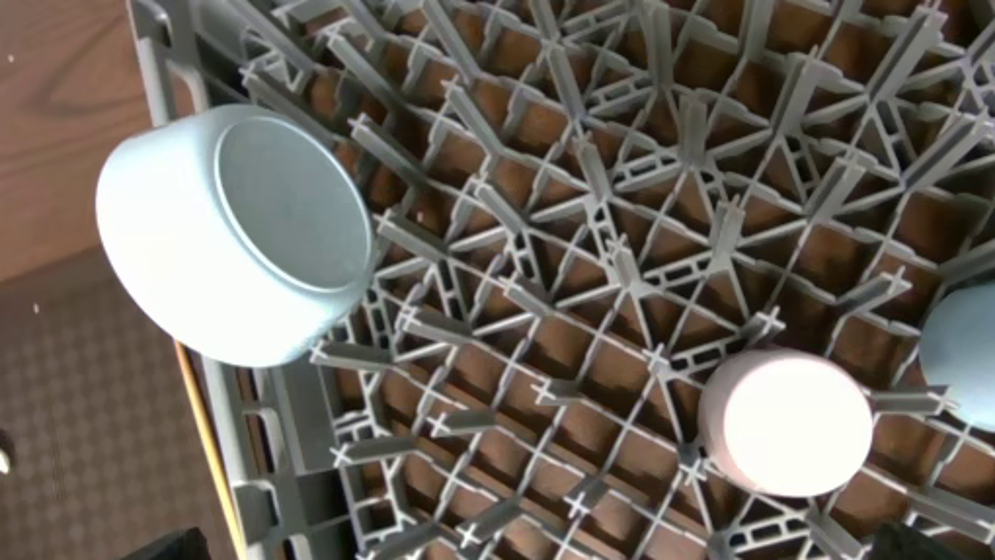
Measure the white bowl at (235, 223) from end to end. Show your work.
True span ~ 10.8 cm
Opposite edges: (145, 309), (323, 148)
Span in the image = sqrt((323 - 145)**2 + (309 - 148)**2) = 240 px
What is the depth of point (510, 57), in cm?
40.0
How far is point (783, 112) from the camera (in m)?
0.324
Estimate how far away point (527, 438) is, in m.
0.379
